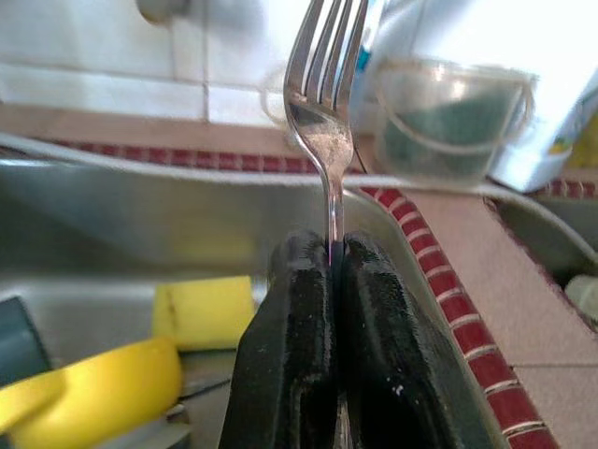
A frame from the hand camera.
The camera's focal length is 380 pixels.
Which of these is closer to the viewer: the fork @ (x=327, y=113) or pixel (x=112, y=311)? Answer in a sentence. Between the fork @ (x=327, y=113) and pixel (x=112, y=311), the one that comes first in depth is the fork @ (x=327, y=113).
What's the distance between pixel (x=112, y=311) and the fork @ (x=327, y=113)? Roughly is fine. Answer in a sentence. Pixel (x=112, y=311) and the fork @ (x=327, y=113) are 324 mm apart.
Work out whether pixel (x=344, y=73) or pixel (x=114, y=74) is the more distant one. Answer in a sentence. As for pixel (x=344, y=73) and pixel (x=114, y=74), the farther away is pixel (x=114, y=74).
How far apart are pixel (x=432, y=27) and pixel (x=509, y=115) in real space, point to point? Roughly is fine. Answer in a sentence. The vector from pixel (x=432, y=27) to pixel (x=509, y=115) has a length of 115 mm.
Of pixel (x=432, y=27) and pixel (x=509, y=115), which lies nearer to the camera? Answer in a sentence. Between pixel (x=509, y=115) and pixel (x=432, y=27), the nearer to the camera turns out to be pixel (x=509, y=115).
Depth of pixel (x=201, y=92) from the viewer? Roughly is fine. Answer in a sentence. From the viewpoint of this photo, pixel (x=201, y=92) is 360 mm away.
